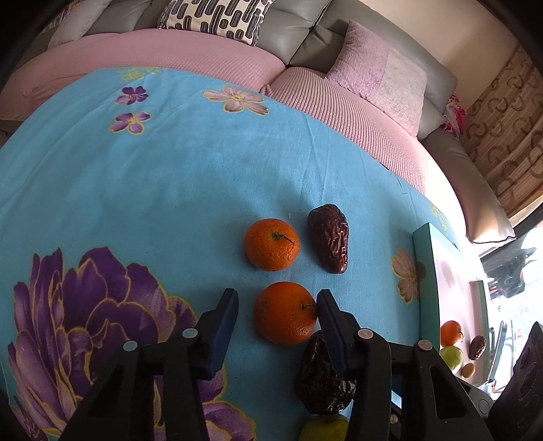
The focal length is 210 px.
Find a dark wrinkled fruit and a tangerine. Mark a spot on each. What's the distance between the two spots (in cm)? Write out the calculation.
Dark wrinkled fruit: pixel (326, 222), depth ≈ 15.3 cm
Tangerine: pixel (285, 308), depth ≈ 10.3 cm
Gap across the image ≈ 5.9 cm
Depth gap = 15.3 - 10.3 = 5.0 cm
Distance = √(gap across the image² + depth gap²) = √(5.9² + 5.0²) = 7.7 cm
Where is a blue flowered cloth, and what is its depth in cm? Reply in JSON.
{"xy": [134, 184], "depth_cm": 12.4}
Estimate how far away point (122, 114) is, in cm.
14.2
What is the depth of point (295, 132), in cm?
23.6
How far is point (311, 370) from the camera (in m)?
0.10
